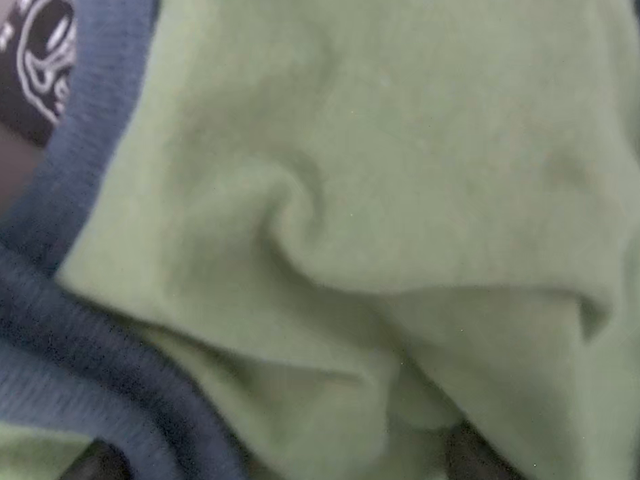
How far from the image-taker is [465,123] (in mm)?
78

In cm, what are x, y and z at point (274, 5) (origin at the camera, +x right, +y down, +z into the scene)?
(-0.8, -3.6, 7.1)

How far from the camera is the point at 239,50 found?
7.3 cm

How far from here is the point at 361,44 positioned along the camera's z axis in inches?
2.91

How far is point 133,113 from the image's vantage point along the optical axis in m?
0.08

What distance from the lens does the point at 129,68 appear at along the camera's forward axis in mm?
76

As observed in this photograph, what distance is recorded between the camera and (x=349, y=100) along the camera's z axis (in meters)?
0.08

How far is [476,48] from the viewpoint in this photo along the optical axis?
7.5cm

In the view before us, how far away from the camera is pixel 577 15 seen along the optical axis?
7.4cm

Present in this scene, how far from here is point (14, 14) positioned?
0.08 metres
